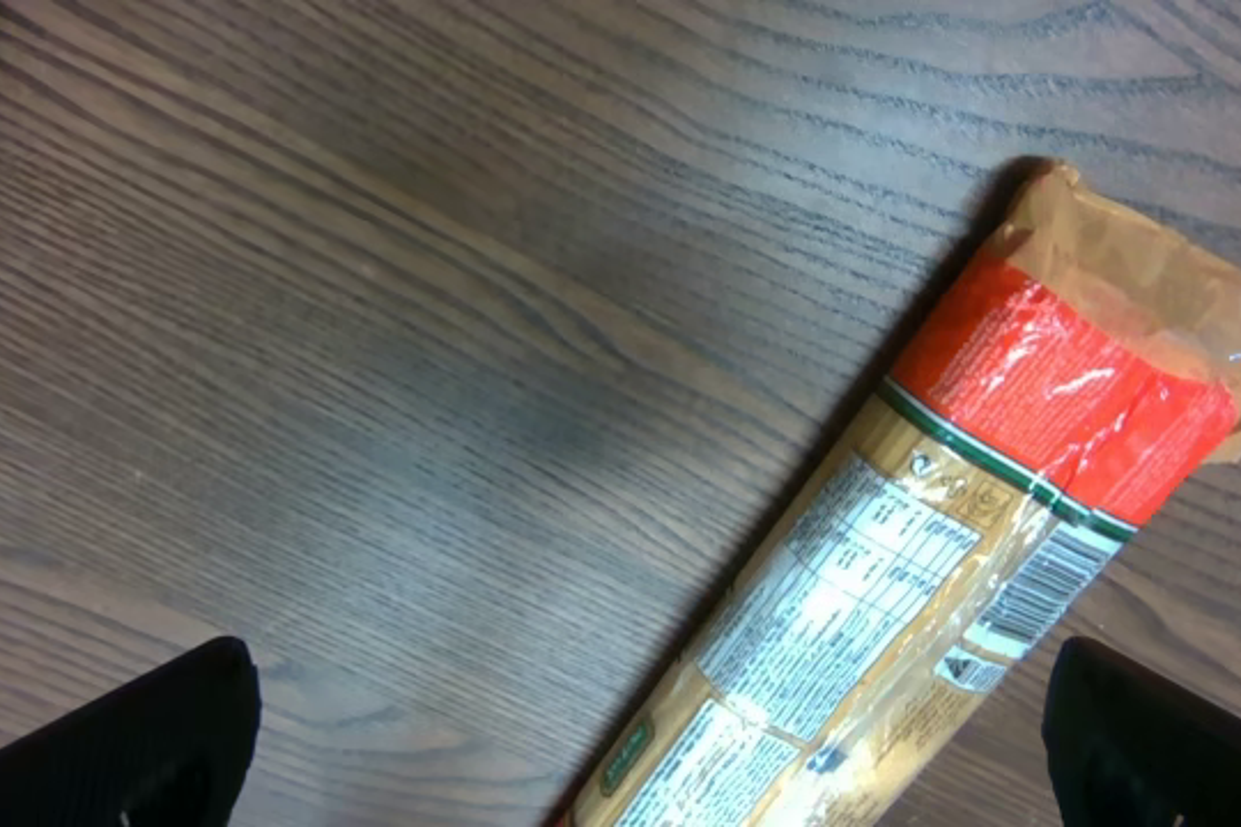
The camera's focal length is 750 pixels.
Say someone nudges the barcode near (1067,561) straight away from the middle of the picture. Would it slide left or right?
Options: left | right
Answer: right
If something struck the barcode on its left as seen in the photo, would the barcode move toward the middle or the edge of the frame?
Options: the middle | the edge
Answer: the edge
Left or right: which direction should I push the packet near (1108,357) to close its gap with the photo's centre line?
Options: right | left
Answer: left
